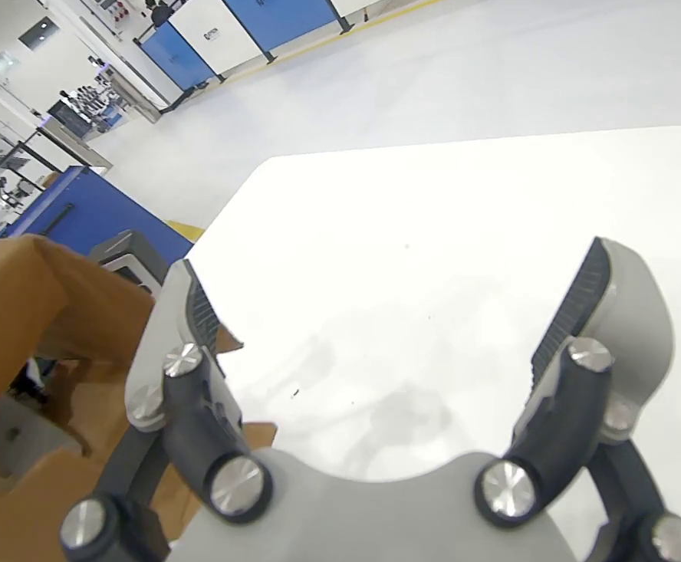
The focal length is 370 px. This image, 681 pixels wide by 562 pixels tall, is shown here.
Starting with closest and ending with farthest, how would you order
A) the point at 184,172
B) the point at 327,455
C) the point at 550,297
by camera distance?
1. the point at 550,297
2. the point at 327,455
3. the point at 184,172

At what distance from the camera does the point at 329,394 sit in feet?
1.264

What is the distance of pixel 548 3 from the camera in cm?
174.3

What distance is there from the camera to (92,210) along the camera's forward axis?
4.379 ft

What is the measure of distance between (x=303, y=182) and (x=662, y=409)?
0.591 metres

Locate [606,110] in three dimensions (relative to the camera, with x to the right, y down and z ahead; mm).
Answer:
(950, -600, 1177)

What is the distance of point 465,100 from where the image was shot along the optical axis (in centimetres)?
167.7

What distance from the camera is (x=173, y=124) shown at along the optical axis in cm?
469.1

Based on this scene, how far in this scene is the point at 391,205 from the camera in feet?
1.636

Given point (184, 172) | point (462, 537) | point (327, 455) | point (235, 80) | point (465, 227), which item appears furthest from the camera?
point (235, 80)

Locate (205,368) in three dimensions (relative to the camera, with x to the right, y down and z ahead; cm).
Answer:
(-2.9, 1.9, 8.5)

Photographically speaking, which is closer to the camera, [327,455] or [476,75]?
[327,455]

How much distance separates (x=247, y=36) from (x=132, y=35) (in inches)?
72.78

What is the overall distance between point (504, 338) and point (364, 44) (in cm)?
331.9

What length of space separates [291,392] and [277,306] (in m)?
0.133

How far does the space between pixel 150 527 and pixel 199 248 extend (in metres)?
0.746

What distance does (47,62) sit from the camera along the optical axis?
4.761 meters

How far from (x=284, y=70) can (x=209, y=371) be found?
4.242 metres

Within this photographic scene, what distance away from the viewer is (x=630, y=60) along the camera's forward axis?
1.220 m

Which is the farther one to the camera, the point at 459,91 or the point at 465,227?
the point at 459,91

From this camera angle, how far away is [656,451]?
0.221 meters

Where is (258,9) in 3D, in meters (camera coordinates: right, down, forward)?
(-0.862, -2.840, 3.572)

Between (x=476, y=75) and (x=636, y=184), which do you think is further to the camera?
(x=476, y=75)
